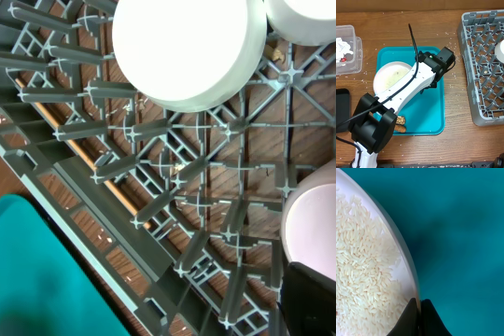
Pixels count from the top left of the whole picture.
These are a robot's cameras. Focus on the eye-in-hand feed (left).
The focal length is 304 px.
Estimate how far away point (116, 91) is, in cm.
27.5
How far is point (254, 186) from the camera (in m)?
0.291
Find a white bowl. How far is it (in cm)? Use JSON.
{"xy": [186, 47], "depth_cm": 20.5}
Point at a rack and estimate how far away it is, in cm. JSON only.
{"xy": [139, 308], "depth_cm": 26.0}
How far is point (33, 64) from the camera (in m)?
0.336
